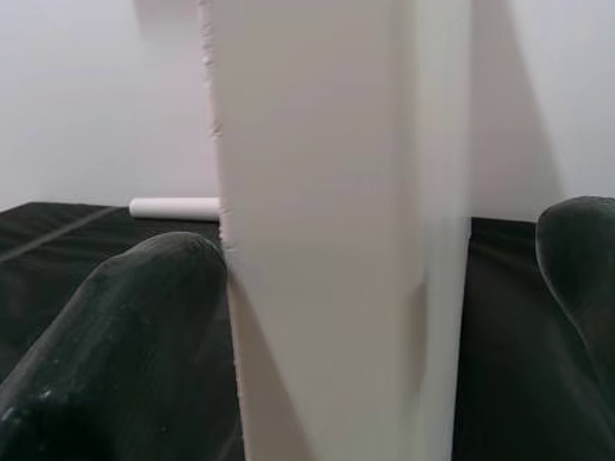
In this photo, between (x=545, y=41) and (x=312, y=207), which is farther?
(x=545, y=41)

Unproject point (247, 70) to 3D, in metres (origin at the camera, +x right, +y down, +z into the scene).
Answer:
(-0.009, -0.025, 0.087)

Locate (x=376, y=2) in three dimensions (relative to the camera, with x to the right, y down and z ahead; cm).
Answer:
(1.0, -3.4, 8.0)

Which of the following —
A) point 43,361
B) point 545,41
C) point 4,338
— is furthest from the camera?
point 545,41

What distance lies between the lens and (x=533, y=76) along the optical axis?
0.534 meters

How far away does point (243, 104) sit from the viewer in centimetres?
8.9

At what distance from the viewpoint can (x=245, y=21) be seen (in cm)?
8.4

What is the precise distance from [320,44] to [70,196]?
68.8 cm

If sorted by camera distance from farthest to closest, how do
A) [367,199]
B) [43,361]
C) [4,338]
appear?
[4,338] > [367,199] > [43,361]

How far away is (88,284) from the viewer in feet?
0.258

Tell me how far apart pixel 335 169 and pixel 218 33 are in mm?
28

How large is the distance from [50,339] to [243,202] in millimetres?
37

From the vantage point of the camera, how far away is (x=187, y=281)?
0.084 meters

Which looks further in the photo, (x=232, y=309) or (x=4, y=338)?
(x=4, y=338)

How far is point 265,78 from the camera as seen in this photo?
86mm

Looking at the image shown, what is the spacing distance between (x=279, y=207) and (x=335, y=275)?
0.050 ft

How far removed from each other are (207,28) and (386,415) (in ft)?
0.246

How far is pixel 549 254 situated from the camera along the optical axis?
0.095 metres

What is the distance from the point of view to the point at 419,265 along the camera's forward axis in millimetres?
102

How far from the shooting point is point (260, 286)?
9.8cm

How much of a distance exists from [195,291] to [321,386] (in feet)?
0.108

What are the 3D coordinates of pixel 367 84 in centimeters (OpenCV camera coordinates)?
(0.9, -2.3, 8.5)
